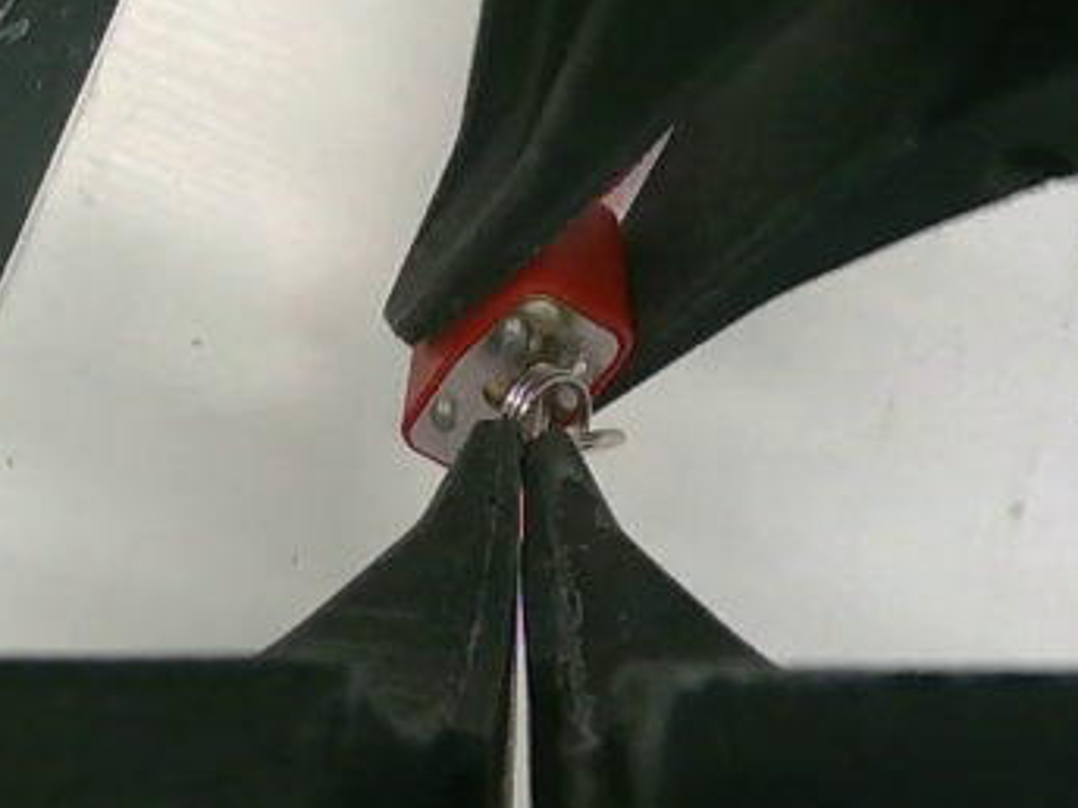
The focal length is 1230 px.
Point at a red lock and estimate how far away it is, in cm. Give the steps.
Position in the image: (562, 311)
Endpoints: (410, 446), (626, 274)
Size in pixels = sqrt((626 - 410)^2 + (446 - 274)^2) = 276 px
Actual size ≈ 3.8 cm
Distance from the camera = focal length * actual size / size in pixels = 1230 * 3.8 / 276 = 16.9 cm
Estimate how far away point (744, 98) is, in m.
0.16
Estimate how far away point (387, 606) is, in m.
0.09
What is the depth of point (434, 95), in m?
0.25
